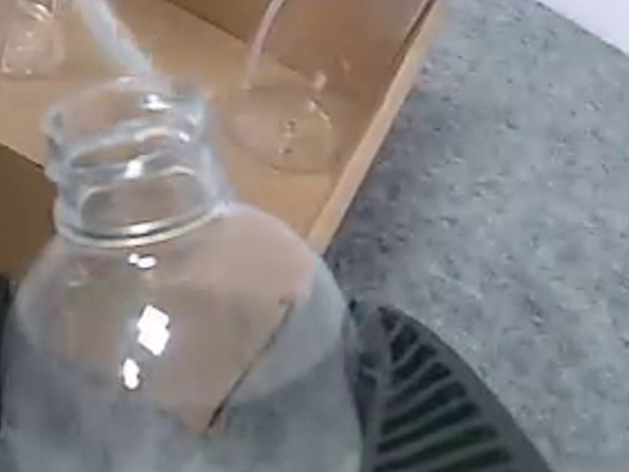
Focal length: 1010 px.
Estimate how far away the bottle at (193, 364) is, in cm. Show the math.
Real span ≈ 4.1 cm
Opposite edges: (5, 364), (349, 364)
Span in the image = 349 − 5 = 344 px
Depth = focal length × real span ÷ span in the image = 1010 × 4.1 ÷ 344 = 12.0 cm
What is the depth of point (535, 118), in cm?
37.9
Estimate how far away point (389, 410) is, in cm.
10.4
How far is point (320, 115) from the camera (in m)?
0.336
